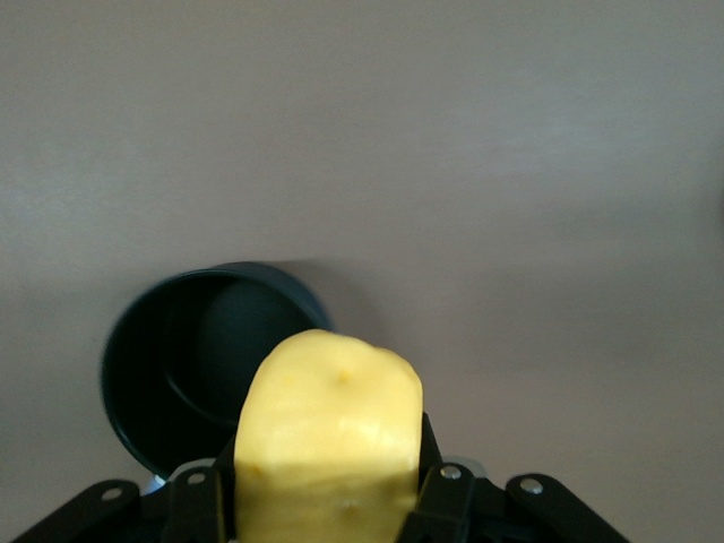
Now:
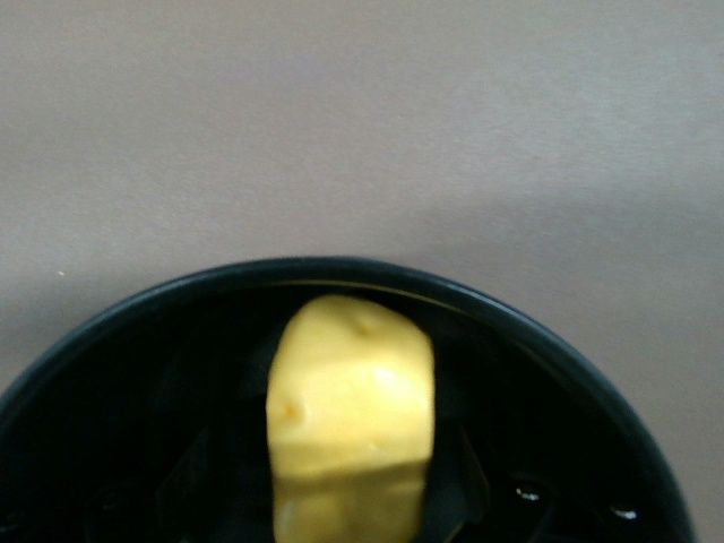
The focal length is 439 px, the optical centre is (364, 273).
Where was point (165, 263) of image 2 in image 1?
[178, 257]
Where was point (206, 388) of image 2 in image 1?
[195, 313]
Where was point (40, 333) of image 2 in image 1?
[119, 287]
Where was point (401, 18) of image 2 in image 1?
[285, 153]
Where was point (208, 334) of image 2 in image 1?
[197, 289]
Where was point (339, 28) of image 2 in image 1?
[258, 156]
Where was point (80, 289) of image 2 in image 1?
[138, 267]
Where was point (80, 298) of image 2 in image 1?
[138, 272]
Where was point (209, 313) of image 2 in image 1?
[198, 280]
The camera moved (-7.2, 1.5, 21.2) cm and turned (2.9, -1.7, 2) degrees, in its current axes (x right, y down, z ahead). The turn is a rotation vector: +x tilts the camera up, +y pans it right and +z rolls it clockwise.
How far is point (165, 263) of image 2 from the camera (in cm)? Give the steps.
Same point in image 1: (178, 257)
Lens distortion: small
With the camera's turn undone = (178, 257) rotated by (-2.9, 1.7, -2) degrees = (193, 285)
Disparity in x = 193 - 165 = 28 px
Pixels from centre = 193 - 364 = -171 px
Depth = (focal length × move right - pixels from centre × move ahead) / disparity = (439 × (-7.2) - (-171) × 21.2) / 28 = (-3160.8 - (-3625.2)) / 28 = 464.4 / 28 = 16.6 cm
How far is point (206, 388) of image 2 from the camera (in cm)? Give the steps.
Same point in image 1: (195, 313)
Lens distortion: small
With the camera's turn undone = (195, 313) rotated by (-2.9, 1.7, -2) degrees = (211, 341)
Disparity in y = 341 - 388 = -47 px
Pixels from centre = 341 - 273 = 68 px
Depth = (focal length × move down - pixels from centre × move ahead) / disparity = (439 × 1.5 - 68 × 21.2) / (-47) = (658.5 - 1441.6) / (-47) = -783.1 / (-47) = 16.7 cm
